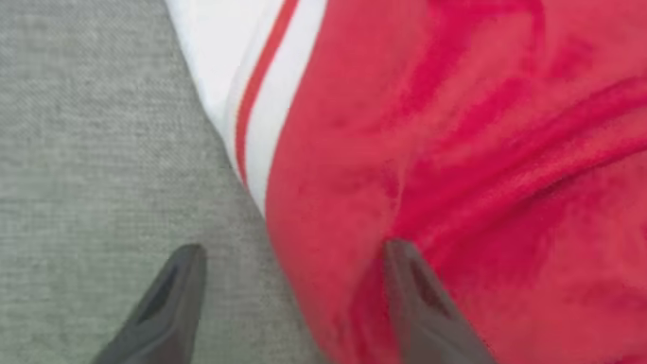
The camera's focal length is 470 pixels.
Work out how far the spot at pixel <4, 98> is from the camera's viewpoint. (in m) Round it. 0.11 m
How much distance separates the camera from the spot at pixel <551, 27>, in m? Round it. 0.14 m
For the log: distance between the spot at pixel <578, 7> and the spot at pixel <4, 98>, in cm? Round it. 16 cm
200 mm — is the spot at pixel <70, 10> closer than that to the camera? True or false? true
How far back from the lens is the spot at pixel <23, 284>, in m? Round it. 0.10 m
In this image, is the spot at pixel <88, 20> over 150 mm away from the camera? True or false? false
